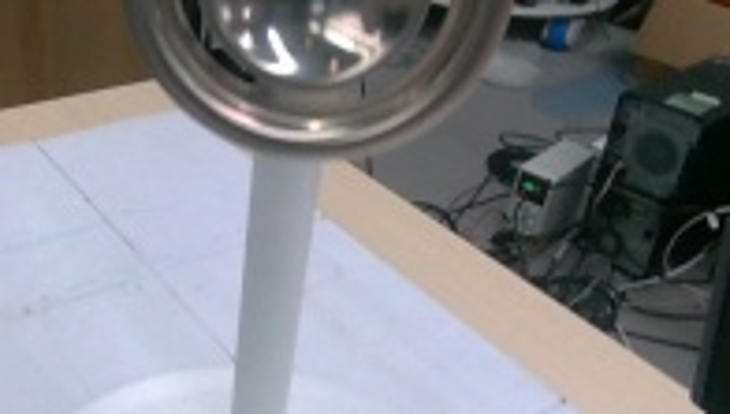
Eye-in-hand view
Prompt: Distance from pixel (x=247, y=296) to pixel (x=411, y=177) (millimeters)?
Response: 1747 mm

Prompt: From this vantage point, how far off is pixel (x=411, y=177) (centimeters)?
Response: 198.0 cm

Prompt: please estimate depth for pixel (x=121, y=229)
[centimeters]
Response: 50.5 cm

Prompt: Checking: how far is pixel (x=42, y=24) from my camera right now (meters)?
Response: 1.882 m

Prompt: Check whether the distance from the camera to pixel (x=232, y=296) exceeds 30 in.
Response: No

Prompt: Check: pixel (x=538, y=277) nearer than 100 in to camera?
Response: Yes

